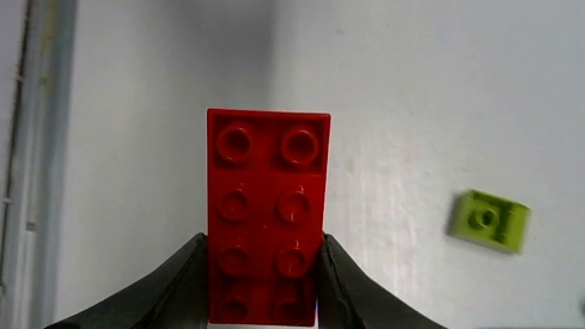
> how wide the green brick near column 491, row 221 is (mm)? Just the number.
45
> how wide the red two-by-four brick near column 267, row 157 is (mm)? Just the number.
31
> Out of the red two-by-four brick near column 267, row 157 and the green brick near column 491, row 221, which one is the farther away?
green brick
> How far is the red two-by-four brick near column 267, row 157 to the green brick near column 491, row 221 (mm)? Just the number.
240
